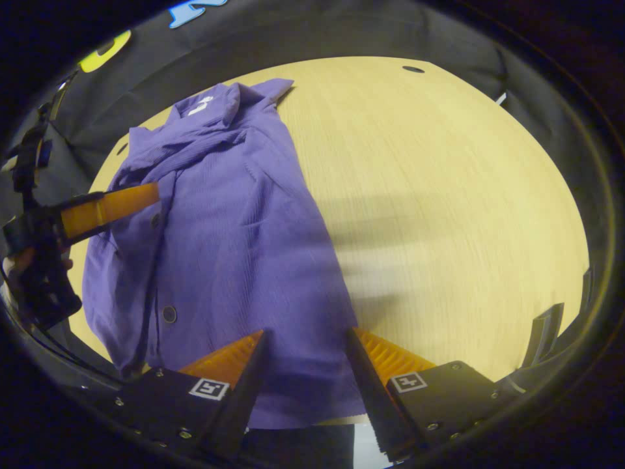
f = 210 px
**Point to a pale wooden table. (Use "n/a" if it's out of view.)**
(437, 195)

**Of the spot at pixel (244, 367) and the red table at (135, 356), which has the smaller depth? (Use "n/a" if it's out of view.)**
n/a

